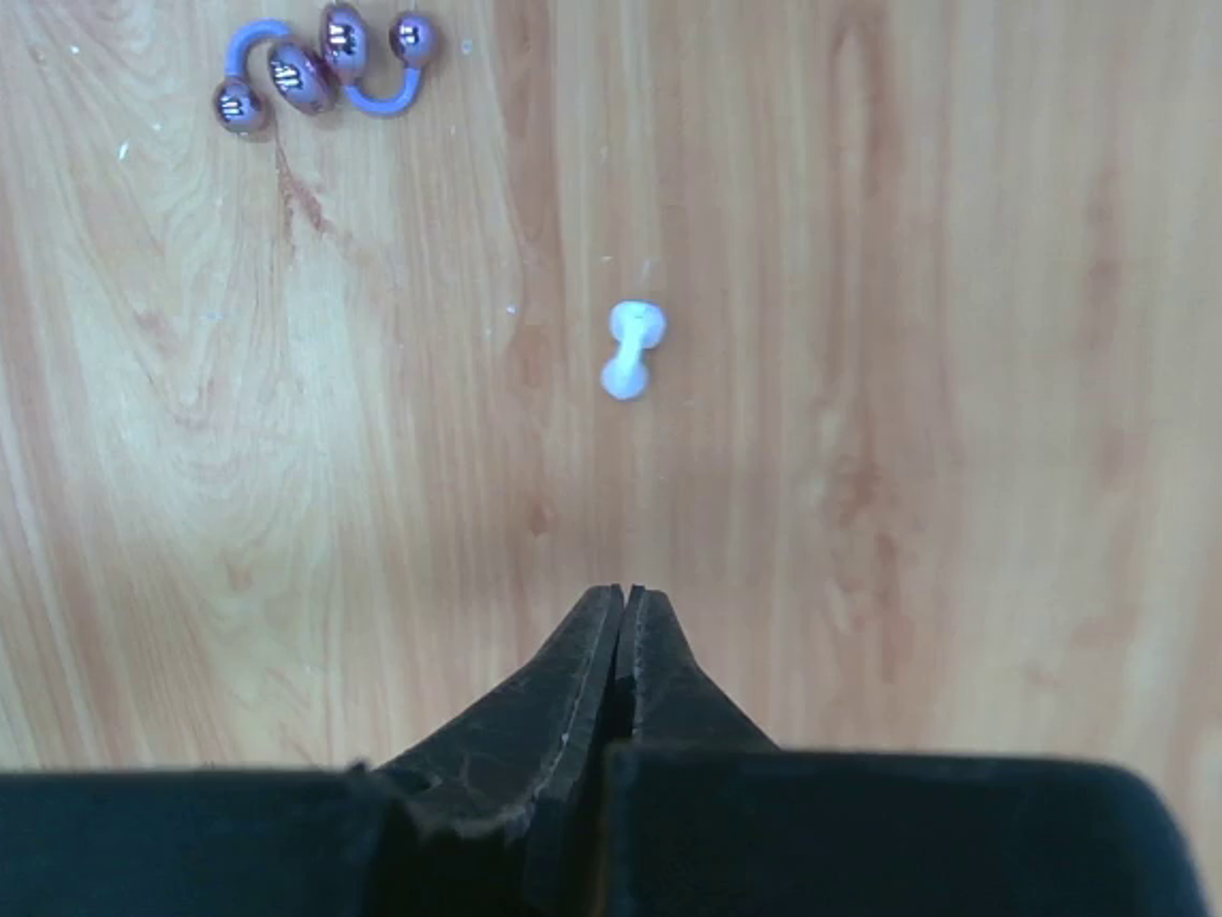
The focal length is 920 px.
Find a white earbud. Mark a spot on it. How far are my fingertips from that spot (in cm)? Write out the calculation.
Where the fingertips would meet: at (614, 618), depth: about 14.9 cm
White earbud: at (637, 319), depth: about 26.7 cm
Ahead = object depth - fingertip depth = 26.7 - 14.9 = 11.8 cm
Right of the fingertips: about 0.2 cm
Down from the fingertips: about -7.3 cm
Straight-line distance = sqrt(ahead^2 + right^2 + down^2) = sqrt(11.8^2 + 0.2^2 + (-7.3)^2) = 13.9 cm
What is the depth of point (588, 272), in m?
0.26
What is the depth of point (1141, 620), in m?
0.33
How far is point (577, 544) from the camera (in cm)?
28.6
